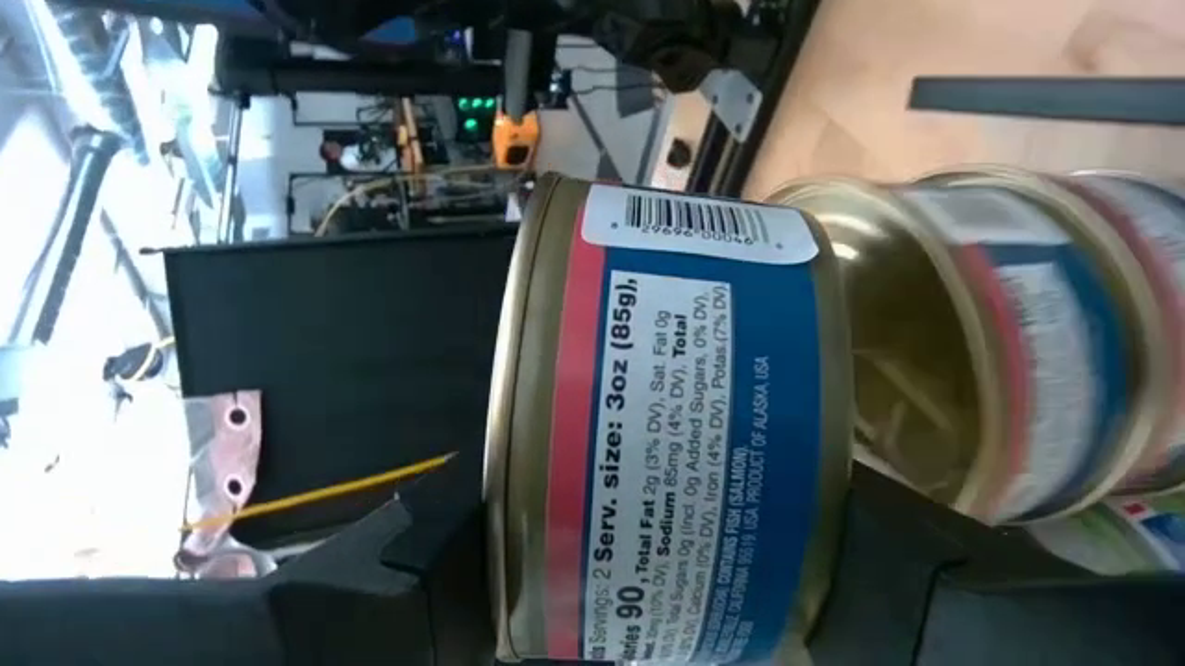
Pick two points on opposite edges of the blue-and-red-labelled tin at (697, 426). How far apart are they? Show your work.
Physical size ≈ 4.5 cm
Opposite edges: (491, 415), (849, 435)
Size in pixels = √((849 − 491)² + (435 − 415)²) = 359 px
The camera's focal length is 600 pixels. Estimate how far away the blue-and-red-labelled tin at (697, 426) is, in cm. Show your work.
Depth = focal length × physical size ÷ size in pixels = 600 × 4.5 ÷ 359 = 7.5 cm
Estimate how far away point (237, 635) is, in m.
0.036
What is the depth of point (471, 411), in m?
1.742
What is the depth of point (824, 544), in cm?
7.7
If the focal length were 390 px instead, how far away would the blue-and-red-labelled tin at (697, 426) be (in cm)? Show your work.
Depth = focal length × physical size ÷ size in pixels = 390 × 4.5 ÷ 359 = 4.9 cm
